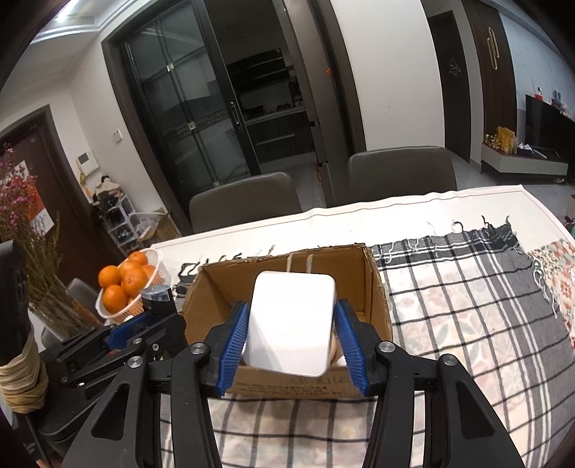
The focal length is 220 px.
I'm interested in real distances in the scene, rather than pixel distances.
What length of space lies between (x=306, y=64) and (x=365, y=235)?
1.311 meters

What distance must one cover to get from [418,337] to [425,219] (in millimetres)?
309

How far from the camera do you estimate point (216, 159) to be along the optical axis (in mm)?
1442

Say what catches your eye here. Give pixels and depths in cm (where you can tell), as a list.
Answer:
- white plug adapter (293, 320): 10.7 cm
- open cardboard box (374, 284)

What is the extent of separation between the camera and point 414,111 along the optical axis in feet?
3.328

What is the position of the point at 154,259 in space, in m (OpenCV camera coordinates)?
(-0.397, 0.033, 0.556)

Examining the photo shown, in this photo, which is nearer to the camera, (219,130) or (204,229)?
(204,229)

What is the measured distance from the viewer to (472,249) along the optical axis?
359 mm

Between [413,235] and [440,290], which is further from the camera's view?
[413,235]

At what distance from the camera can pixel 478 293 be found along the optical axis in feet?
0.936

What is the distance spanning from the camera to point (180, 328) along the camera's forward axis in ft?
0.478

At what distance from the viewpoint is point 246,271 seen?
298mm

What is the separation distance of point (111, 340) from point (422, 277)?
0.449m

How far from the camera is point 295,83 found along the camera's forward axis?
271.1 centimetres

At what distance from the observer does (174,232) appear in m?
1.680

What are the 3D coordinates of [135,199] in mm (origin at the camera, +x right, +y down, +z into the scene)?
(-1329, -412, 1519)

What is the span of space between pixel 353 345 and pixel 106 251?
210.4cm

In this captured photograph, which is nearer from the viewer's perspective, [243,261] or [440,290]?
[243,261]
